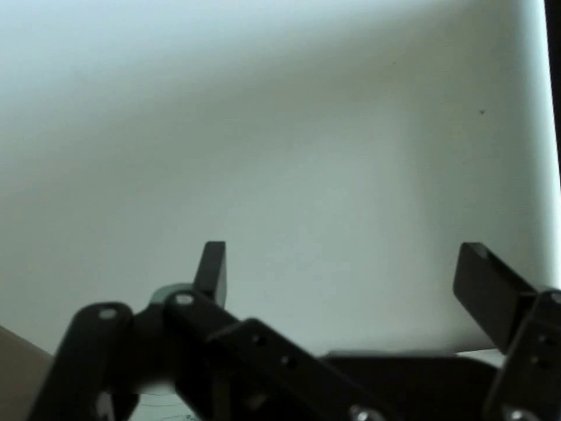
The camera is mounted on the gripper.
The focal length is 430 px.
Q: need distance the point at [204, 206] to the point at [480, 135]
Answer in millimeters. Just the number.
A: 259
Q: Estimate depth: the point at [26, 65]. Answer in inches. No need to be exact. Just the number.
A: 11
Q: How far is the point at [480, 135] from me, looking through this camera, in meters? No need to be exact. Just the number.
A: 0.40
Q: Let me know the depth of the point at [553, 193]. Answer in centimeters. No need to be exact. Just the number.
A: 45
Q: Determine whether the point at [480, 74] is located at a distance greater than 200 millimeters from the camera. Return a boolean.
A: true
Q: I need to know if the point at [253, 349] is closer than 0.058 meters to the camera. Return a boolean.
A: false
